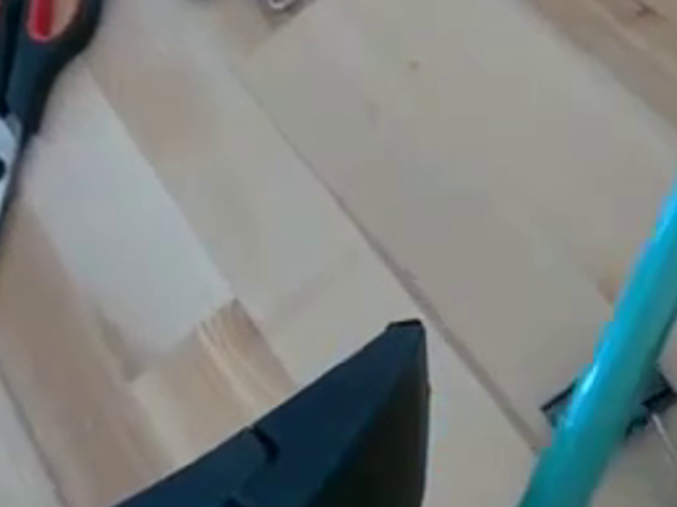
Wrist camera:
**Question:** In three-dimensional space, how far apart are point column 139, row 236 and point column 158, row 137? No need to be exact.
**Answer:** 4cm

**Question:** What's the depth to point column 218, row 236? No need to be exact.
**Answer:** 29cm

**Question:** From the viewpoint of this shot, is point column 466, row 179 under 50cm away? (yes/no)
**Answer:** yes

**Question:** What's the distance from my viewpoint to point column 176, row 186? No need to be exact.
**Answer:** 31cm

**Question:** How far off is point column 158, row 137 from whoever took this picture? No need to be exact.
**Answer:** 32cm

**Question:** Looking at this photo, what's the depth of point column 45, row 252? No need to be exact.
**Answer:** 32cm

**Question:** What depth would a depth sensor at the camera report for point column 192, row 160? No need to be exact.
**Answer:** 31cm

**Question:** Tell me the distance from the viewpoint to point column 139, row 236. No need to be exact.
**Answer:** 31cm

